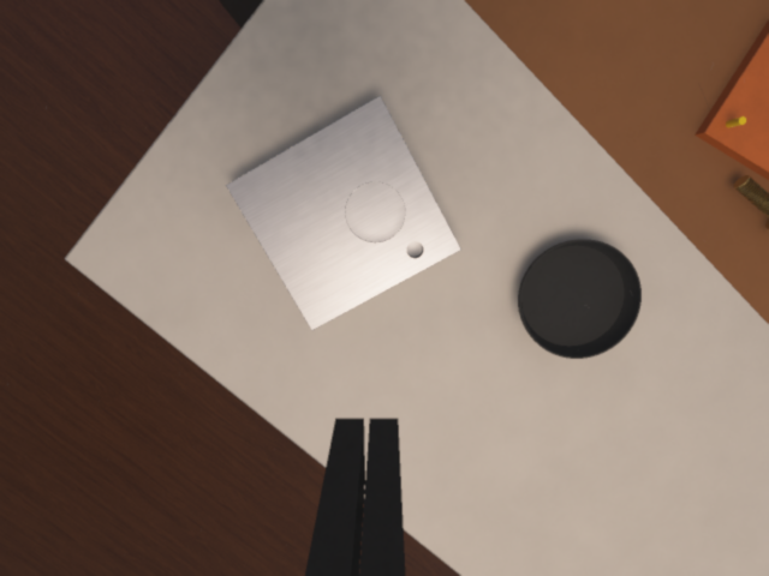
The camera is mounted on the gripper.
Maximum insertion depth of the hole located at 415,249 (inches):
0.5
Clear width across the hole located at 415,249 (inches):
0.5
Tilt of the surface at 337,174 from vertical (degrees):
90
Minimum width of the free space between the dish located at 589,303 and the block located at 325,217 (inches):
2.1
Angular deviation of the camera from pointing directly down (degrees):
9
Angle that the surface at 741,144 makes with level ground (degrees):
0
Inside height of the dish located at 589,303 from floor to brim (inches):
0.6
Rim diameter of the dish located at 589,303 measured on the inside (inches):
3.5
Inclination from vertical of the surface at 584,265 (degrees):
90
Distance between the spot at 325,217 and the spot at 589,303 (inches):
8.4
